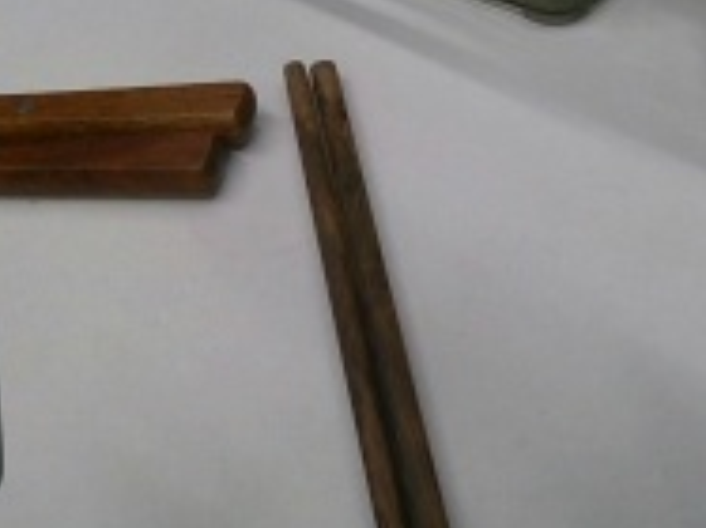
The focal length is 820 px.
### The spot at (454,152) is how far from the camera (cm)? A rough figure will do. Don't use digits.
Twenty centimetres

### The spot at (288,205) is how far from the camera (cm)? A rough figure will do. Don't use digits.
Nineteen centimetres

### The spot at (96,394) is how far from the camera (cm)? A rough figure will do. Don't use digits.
Sixteen centimetres

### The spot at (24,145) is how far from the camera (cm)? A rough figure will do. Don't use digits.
Twenty-one centimetres

